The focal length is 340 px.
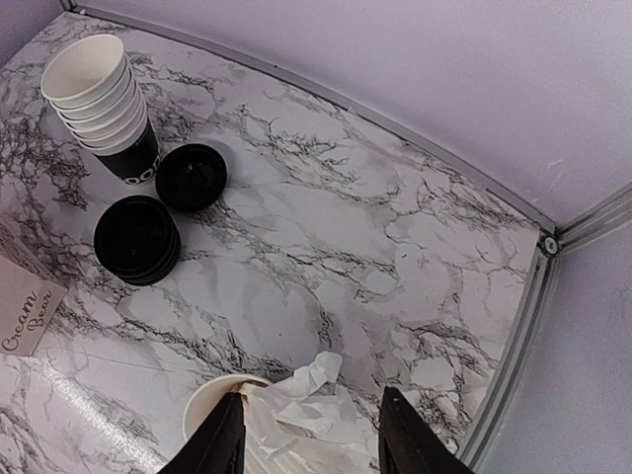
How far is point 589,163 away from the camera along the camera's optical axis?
32.3cm

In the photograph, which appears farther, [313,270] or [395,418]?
[313,270]

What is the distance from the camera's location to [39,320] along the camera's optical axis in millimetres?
312

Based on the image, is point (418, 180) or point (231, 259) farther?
point (418, 180)

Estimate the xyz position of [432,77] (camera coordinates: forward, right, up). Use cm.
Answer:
(37.5, 15.5, 19.6)

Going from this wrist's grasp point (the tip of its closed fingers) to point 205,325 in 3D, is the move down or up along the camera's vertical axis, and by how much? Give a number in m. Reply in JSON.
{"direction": "down", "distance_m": 0.047}

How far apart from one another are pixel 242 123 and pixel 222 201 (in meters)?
0.12

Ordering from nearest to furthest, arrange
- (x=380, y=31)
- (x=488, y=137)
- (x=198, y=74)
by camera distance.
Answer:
(x=380, y=31) < (x=488, y=137) < (x=198, y=74)

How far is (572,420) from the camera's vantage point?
25.3cm

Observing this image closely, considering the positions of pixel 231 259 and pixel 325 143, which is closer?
pixel 231 259

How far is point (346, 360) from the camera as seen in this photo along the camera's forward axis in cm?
34.7

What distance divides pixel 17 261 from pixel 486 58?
0.55 metres

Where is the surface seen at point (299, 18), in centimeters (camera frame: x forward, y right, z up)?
(39.7, -1.1, 29.2)

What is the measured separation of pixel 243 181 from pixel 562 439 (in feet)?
1.59

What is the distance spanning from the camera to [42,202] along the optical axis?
390 millimetres

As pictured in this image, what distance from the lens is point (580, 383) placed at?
10.78 inches

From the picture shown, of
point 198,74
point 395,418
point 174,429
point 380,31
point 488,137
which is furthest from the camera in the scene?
point 198,74

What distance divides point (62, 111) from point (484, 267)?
19.59 inches

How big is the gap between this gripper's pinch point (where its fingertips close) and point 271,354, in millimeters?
266

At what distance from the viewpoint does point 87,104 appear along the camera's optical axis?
9.42 inches

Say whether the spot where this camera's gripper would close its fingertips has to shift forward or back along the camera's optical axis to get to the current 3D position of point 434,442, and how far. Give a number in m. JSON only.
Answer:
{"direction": "back", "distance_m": 0.031}

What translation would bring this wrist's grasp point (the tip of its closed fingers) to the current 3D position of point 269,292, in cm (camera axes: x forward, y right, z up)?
(27.6, -4.3, -1.2)

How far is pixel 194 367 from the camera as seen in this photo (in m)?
0.34

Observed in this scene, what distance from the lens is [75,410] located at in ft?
0.99

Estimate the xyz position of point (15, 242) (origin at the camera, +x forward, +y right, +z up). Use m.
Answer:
(0.333, -0.385, -0.010)

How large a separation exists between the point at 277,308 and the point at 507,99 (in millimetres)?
363

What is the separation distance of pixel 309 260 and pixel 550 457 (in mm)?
363
